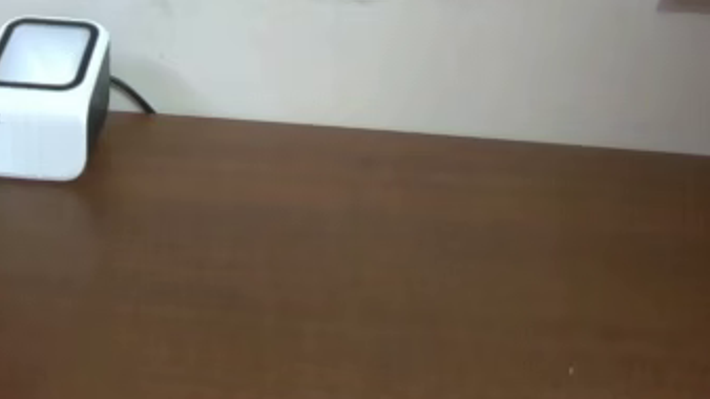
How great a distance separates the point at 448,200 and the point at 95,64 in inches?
11.35

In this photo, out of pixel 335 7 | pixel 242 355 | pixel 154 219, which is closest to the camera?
pixel 242 355

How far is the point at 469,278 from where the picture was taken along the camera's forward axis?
17.69 inches

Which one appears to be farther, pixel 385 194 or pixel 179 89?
pixel 179 89

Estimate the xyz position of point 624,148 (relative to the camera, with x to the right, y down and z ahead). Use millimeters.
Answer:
(254, -49, 705)

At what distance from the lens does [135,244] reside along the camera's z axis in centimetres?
42.3

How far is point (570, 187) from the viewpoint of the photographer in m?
0.591

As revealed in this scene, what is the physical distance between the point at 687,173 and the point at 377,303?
0.376m

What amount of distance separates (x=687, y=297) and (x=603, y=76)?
0.262m

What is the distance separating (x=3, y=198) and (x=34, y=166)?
3.3 centimetres

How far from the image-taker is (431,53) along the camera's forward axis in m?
0.633

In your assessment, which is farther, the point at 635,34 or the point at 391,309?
the point at 635,34

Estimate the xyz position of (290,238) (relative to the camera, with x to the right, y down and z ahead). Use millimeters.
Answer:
(-44, 26, 460)

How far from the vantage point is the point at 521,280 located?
457mm

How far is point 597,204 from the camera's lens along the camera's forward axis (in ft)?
1.870

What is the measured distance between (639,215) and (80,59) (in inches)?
17.51

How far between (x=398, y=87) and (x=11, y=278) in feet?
1.285

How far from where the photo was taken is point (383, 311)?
40.3 centimetres

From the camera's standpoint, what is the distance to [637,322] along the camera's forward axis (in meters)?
0.438

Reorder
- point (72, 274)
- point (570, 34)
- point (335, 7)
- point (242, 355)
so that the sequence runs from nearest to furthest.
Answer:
point (242, 355) < point (72, 274) < point (335, 7) < point (570, 34)

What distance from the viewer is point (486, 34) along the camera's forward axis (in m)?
0.631

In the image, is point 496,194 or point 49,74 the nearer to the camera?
point 49,74

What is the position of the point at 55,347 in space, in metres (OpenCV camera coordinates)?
(-0.154, 0.077, 0.332)
